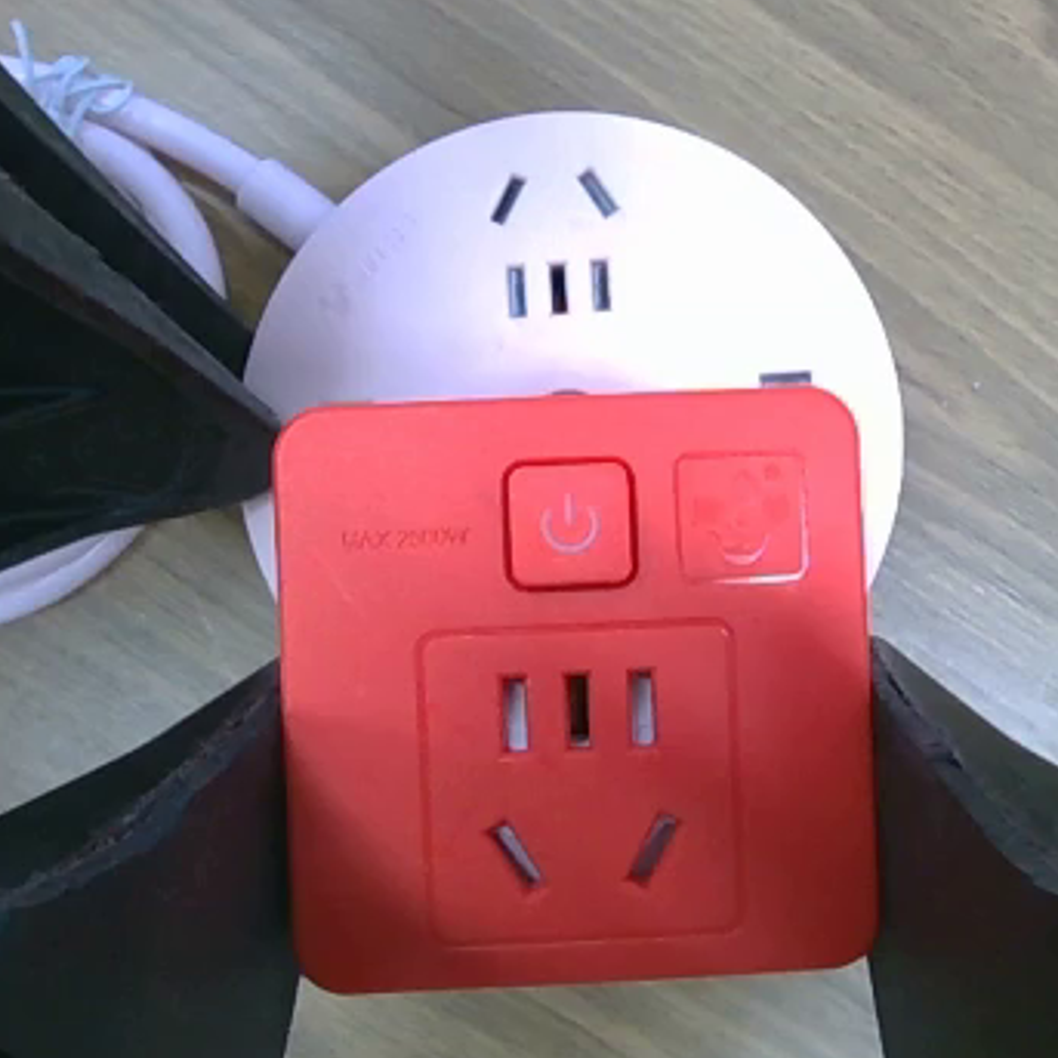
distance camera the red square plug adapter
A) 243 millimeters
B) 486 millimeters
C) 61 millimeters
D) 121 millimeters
D
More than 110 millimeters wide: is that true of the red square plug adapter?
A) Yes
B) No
B
